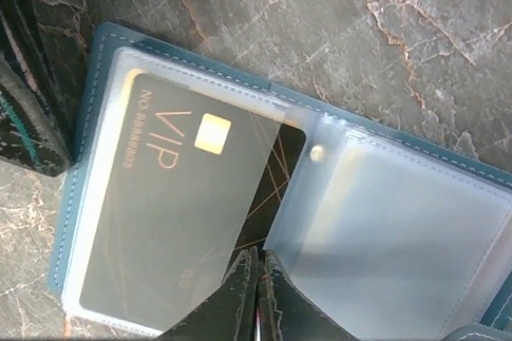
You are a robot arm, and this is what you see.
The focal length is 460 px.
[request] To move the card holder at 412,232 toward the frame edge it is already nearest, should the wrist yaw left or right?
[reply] left
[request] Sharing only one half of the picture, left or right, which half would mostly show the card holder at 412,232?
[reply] right
